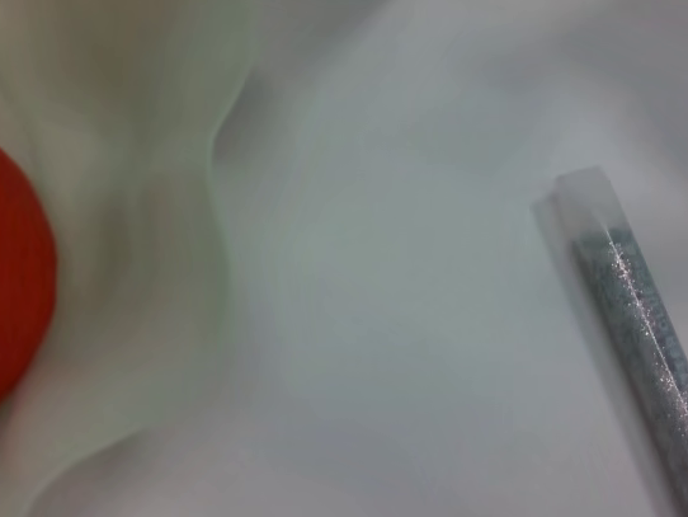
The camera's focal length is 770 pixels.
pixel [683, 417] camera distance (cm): 21
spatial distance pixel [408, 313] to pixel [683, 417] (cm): 8
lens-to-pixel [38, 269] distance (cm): 20
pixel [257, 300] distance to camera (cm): 22
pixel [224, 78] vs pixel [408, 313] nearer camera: pixel [224, 78]
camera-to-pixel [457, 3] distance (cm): 23
